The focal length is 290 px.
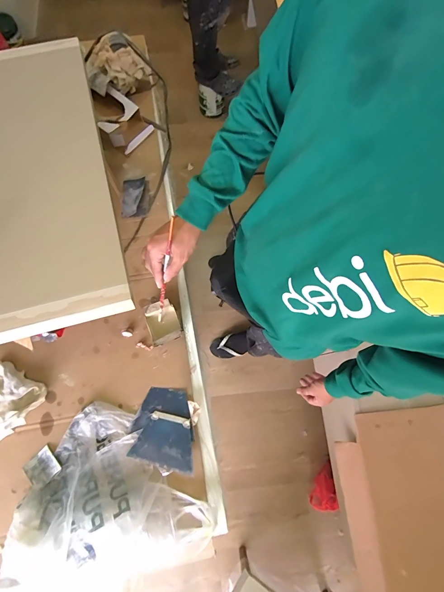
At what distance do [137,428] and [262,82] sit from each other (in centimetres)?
67.0

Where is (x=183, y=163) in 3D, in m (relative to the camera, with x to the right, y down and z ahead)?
(-0.227, -0.786, 1.729)

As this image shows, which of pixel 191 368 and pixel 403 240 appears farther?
pixel 191 368

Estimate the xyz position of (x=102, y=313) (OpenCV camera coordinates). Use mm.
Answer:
(-197, 29, 480)

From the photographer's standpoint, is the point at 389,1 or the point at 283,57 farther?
the point at 283,57

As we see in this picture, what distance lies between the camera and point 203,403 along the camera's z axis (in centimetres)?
65.0

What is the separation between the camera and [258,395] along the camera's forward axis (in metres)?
1.396

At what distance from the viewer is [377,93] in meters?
0.204

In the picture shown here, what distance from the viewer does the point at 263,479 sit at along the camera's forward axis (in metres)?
1.303

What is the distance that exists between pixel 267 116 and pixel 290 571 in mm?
1596

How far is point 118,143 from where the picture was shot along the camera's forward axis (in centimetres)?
82.4

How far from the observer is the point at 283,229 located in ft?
1.237

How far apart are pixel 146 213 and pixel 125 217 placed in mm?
54

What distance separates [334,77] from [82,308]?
441 mm

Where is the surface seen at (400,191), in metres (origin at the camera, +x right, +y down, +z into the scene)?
(0.129, -0.075, 0.210)

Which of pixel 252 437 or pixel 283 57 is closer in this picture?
pixel 283 57

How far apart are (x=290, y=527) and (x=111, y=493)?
41.03 inches

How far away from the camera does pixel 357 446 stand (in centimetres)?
88.8

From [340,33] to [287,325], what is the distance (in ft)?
1.221

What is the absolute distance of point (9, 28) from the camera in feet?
5.652

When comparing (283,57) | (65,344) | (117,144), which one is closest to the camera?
(283,57)

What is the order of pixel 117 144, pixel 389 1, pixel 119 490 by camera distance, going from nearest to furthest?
1. pixel 389 1
2. pixel 119 490
3. pixel 117 144

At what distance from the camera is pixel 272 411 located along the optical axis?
1377 millimetres
